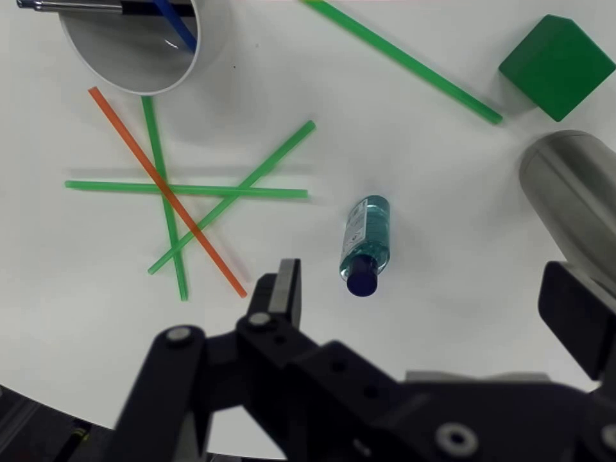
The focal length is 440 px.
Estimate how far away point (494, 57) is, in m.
0.35
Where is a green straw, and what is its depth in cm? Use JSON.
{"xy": [373, 42], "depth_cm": 35.4}
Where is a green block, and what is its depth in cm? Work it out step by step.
Location: (556, 66)
Endpoints: (527, 36), (586, 95)
Apparent size = √((586 - 527)² + (95 - 36)²) = 83 px
Physical size ≈ 6.1 cm
Distance from the camera = focal length × physical size / apparent size = 440 × 6.1 / 83 = 32.3 cm
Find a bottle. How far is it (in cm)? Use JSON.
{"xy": [365, 254], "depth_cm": 35.2}
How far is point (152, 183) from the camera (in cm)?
44.1
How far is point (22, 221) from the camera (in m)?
0.48
